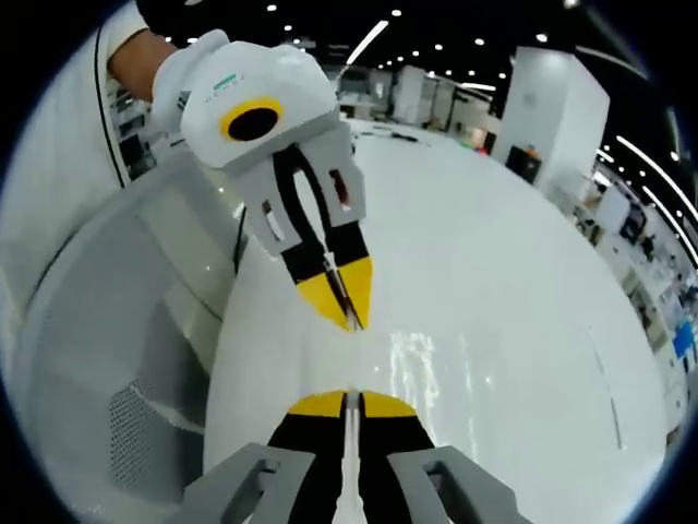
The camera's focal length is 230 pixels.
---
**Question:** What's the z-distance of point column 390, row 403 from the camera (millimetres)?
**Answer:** 93 mm.

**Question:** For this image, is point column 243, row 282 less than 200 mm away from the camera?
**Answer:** No.

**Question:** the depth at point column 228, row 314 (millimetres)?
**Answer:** 225 mm.

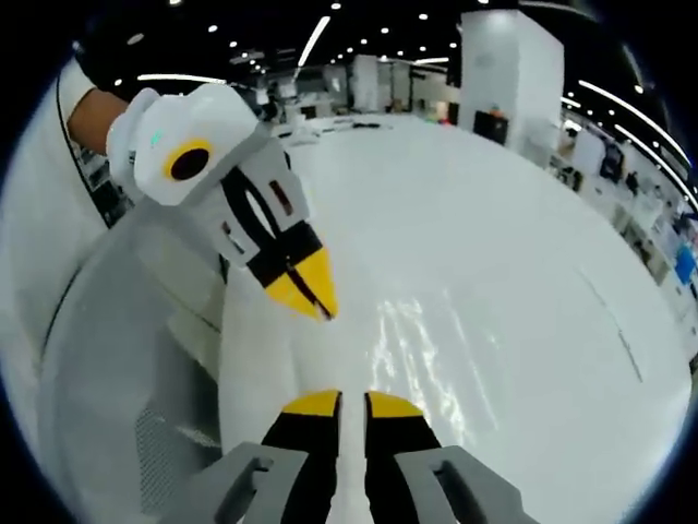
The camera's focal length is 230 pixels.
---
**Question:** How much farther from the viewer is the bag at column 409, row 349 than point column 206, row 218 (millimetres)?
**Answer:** 88 mm.

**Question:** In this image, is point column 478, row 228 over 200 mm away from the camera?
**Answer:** Yes.

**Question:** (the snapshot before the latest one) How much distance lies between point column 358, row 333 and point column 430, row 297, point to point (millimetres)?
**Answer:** 106 mm.

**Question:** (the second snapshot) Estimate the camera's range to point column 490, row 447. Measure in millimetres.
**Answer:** 136 mm.

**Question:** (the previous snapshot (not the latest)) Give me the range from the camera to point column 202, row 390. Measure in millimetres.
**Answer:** 180 mm.

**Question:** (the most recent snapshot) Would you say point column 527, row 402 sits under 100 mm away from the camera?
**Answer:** No.

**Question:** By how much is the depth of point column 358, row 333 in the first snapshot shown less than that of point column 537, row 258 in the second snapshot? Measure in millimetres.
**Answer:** 65 mm.

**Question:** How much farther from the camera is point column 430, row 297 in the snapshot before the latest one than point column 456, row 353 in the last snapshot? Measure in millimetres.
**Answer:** 68 mm.

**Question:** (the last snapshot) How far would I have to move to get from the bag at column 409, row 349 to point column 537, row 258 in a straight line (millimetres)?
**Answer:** 291 mm.

